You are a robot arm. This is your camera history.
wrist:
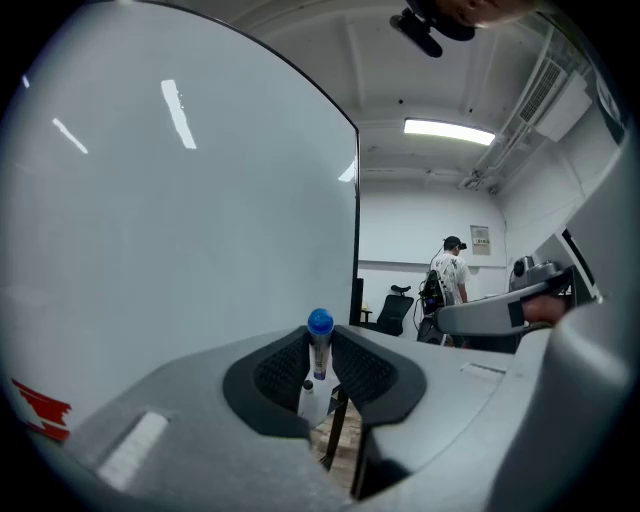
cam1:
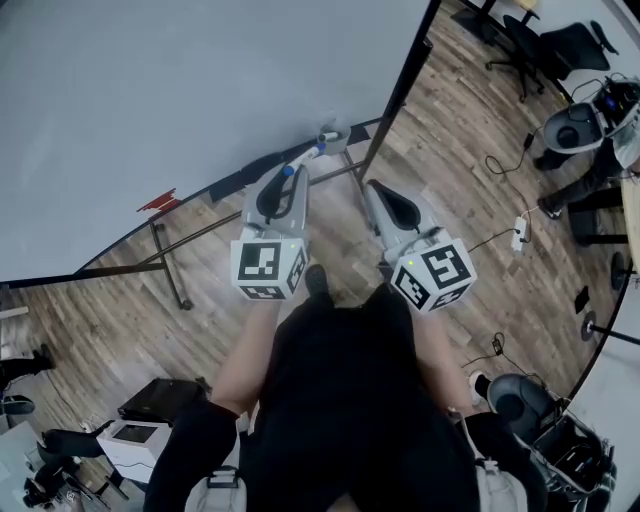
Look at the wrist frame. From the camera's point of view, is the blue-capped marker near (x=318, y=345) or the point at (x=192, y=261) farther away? point at (x=192, y=261)
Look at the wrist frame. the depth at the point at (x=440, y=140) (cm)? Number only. 169.3
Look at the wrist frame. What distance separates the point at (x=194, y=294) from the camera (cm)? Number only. 15.3
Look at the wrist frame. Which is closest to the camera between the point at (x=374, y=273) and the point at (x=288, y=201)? point at (x=288, y=201)
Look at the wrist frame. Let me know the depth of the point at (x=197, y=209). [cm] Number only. 15.8
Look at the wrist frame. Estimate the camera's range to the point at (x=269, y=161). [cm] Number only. 23.3
